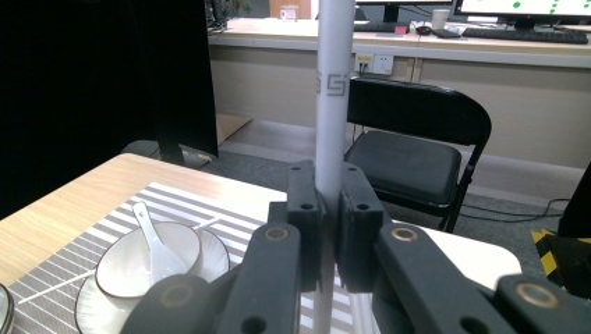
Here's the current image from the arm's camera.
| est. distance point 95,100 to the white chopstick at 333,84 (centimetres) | 173 |
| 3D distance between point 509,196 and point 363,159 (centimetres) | 100 |
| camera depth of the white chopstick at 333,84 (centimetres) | 7 |
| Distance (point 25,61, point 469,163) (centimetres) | 161 |
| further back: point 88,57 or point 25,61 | point 88,57 |
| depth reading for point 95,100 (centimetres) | 146 |
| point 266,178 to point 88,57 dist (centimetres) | 104 |
